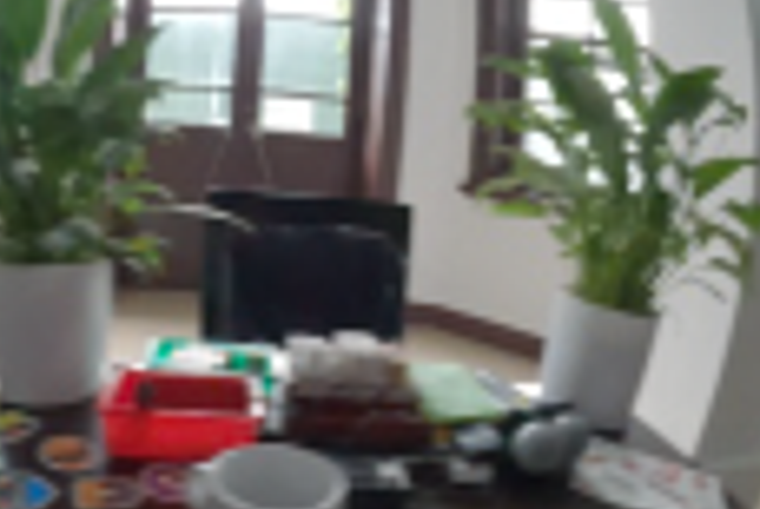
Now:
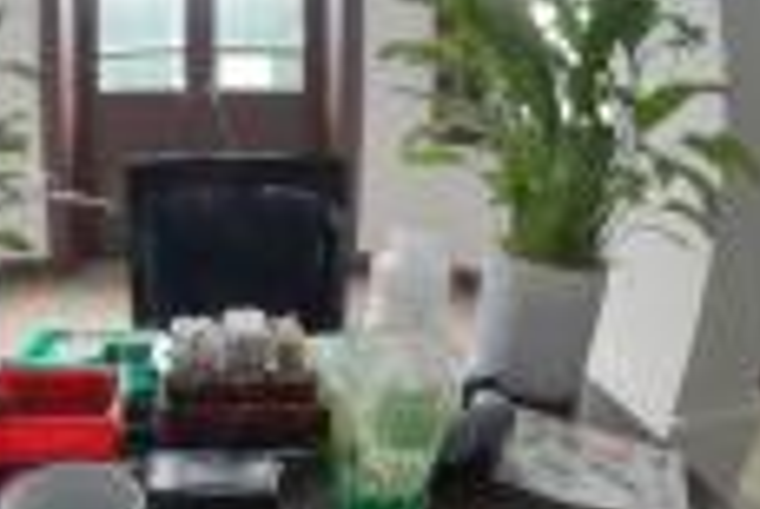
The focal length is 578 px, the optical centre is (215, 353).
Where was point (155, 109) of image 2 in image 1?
[197, 143]
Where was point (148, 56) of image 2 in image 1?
[195, 91]
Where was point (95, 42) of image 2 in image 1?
[145, 73]
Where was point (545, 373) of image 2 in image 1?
[602, 406]
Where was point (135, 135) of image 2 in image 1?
[175, 168]
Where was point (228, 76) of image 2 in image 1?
[271, 116]
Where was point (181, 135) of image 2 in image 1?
[220, 172]
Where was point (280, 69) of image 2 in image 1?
[322, 114]
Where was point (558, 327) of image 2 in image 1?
[616, 365]
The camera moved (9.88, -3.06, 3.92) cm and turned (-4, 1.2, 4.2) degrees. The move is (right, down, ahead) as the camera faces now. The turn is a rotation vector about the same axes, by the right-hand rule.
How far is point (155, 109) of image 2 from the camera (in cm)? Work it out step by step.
Same point in image 1: (197, 143)
Lens distortion: too large to triangulate
Depth by eye ≈ 341.7 cm
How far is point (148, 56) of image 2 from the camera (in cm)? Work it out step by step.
Same point in image 1: (195, 91)
Lens distortion: too large to triangulate
Depth by eye ≈ 328.0 cm
